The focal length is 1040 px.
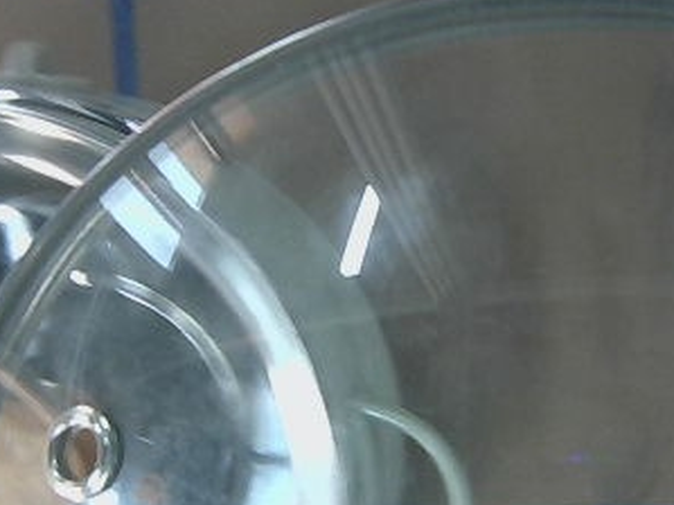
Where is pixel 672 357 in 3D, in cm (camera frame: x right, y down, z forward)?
(13.1, 4.1, 39.4)

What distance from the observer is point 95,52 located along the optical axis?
0.456 m

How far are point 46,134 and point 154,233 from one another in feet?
0.404

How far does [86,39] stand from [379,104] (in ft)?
0.869

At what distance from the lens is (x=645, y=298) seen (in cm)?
36.2

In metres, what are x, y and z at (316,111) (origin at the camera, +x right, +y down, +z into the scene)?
(-0.004, -0.029, 0.221)

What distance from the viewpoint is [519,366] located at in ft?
1.177

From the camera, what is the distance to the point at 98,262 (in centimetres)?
22.2

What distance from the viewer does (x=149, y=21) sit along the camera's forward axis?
45.2 cm

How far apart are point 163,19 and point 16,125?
5.34 inches

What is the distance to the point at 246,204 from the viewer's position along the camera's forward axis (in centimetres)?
22.9

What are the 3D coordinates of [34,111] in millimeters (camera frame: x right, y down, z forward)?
(-92, -43, 337)

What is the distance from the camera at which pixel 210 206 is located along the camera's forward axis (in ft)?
0.737

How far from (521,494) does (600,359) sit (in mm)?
60

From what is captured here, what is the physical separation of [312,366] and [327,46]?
9.1 cm

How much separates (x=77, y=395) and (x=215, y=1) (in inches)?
9.91

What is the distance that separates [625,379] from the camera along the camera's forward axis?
1.280ft

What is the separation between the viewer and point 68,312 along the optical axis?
0.735 ft
